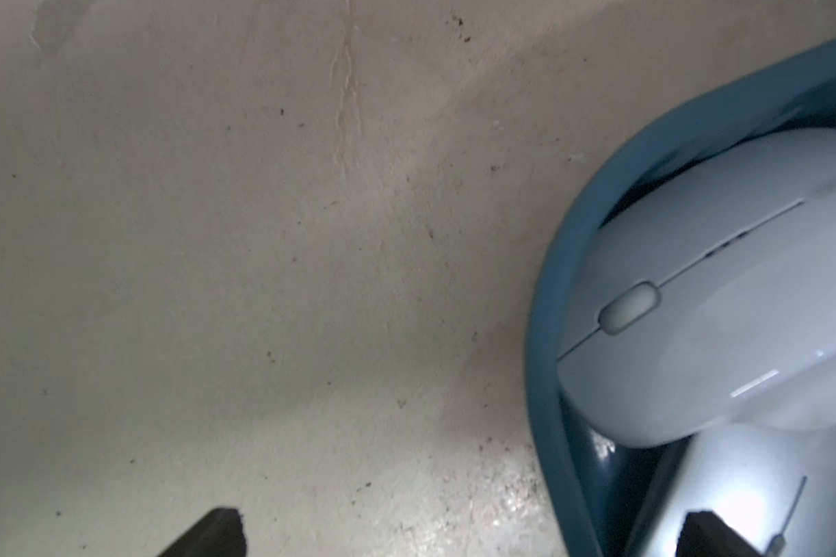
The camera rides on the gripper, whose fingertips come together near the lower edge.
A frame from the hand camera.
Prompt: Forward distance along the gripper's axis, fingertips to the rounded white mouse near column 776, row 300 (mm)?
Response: Still 23 mm.

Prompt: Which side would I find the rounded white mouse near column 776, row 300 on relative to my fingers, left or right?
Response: Right, as far as I can tell.

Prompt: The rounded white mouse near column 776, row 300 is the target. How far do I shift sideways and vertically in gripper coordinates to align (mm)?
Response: Go 66 mm right and 39 mm up.

